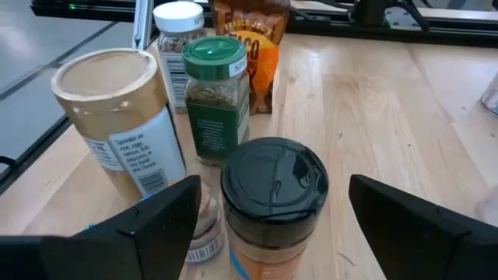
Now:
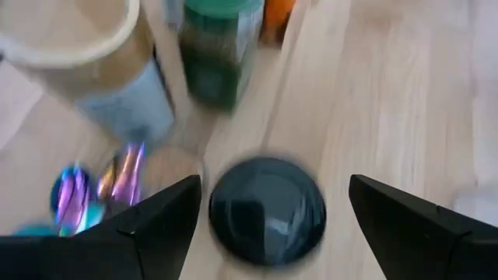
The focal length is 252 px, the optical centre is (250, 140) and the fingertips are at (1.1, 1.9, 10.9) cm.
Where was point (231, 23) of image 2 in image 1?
[223, 69]
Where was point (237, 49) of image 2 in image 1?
[231, 92]
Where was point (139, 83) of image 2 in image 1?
[156, 122]
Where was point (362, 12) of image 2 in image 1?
[332, 81]
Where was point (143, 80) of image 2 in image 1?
[159, 120]
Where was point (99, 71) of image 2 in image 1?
[126, 105]
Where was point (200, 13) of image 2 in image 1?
[200, 65]
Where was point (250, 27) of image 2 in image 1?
[239, 73]
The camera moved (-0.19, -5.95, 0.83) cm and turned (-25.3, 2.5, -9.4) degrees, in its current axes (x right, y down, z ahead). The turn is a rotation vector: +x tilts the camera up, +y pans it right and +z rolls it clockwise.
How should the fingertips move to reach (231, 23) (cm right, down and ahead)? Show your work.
Match in image 1: (223, 69)
Lens distortion: small
Without the rotation = (223, 69) rotated by (25.3, -2.5, 9.4) degrees = (229, -86)
Parallax in y = -86 - 23 = -109 px
Pixels from centre = -86 - 140 = -226 px
Depth = (focal length × move down - pixels from centre × move ahead) / parallax = (252 × (-5.95) - (-226) × 0.83) / (-109) = (-1499.4 - (-187.58)) / (-109) = -1311.82 / (-109) = 12.0 cm
Right of the camera = (x - centre x) × depth / focal length = (231 - 250) × 12.0 / 252 = -0.9 cm
Down from the camera = (y - centre y) × depth / focal length = (23 - 140) × 12.0 / 252 = -5.6 cm
From the fingertips = (right, down, depth) - fingertips = (-0.9, -5.6, 12.0) - (1.1, 1.9, 10.9) = (-2.0, -7.5, 1.1) cm
Between the fingers? no
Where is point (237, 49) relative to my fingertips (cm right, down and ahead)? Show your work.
Match in image 1: (231, 92)
Lens distortion: small
Without the rotation = (231, 92) rotated by (25.3, -2.5, 9.4) degrees = (235, -48)
Parallax in y = -48 - 49 = -97 px
Pixels from centre = -48 - 140 = -188 px
Depth = (focal length × move down - pixels from centre × move ahead) / parallax = (252 × (-5.95) - (-188) × 0.83) / (-97) = (-1499.4 - (-156.04)) / (-97) = -1343.36 / (-97) = 13.8 cm
Right of the camera = (x - centre x) × depth / focal length = (237 - 250) × 13.8 / 252 = -0.7 cm
Down from the camera = (y - centre y) × depth / focal length = (49 - 140) × 13.8 / 252 = -5.0 cm
From the fingertips = (right, down, depth) - fingertips = (-0.7, -5.0, 13.8) - (1.1, 1.9, 10.9) = (-1.8, -6.9, 2.9) cm
Between the fingers? no
